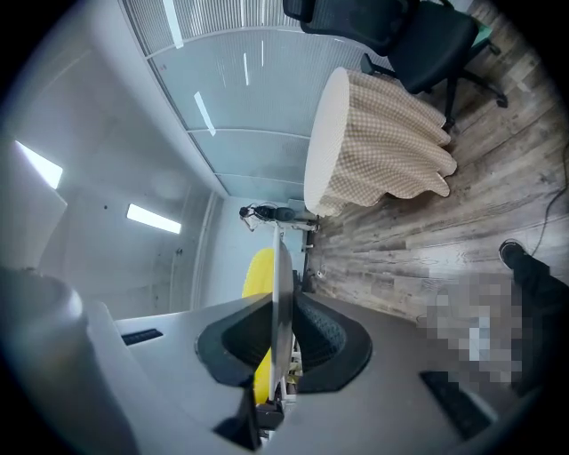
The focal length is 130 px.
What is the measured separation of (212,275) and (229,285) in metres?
0.54

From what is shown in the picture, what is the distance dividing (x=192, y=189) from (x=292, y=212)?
7.717ft

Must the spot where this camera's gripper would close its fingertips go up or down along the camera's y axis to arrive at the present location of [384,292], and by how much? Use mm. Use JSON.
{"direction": "down", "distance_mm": 489}

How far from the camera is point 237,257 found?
3.36m

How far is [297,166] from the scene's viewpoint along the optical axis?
6.700ft

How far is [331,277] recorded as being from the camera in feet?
6.37

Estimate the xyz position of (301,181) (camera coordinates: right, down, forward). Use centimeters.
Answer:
(29.1, -85.8, 246.9)

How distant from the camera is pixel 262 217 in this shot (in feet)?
9.03

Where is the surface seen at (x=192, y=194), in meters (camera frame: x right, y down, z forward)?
(-2.153, -0.751, 2.675)

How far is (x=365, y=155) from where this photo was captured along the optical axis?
1.508 feet

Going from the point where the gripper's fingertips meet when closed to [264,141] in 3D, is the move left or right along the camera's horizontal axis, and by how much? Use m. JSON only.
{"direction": "left", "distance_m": 0.284}

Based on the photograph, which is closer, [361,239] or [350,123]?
[350,123]

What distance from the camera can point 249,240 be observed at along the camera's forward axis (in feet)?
11.35

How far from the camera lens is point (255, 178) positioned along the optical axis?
2518 mm

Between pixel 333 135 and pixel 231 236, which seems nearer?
pixel 333 135

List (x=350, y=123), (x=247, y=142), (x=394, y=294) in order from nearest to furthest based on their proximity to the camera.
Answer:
(x=350, y=123) < (x=394, y=294) < (x=247, y=142)

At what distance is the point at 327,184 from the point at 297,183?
2052mm

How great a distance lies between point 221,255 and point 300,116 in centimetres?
343.7

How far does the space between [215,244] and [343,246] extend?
10.369 ft

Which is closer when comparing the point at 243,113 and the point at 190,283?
the point at 243,113

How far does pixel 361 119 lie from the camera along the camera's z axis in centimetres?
39.2

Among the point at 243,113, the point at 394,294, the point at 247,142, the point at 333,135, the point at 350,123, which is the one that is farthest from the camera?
the point at 247,142

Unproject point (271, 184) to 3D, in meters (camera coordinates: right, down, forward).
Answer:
(-0.307, -0.878, 2.694)

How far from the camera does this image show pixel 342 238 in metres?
1.81

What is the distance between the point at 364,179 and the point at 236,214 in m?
3.50

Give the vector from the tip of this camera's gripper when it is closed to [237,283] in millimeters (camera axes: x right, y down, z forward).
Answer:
(-1247, 1397, 3106)

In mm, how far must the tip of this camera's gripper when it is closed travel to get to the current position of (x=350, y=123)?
596
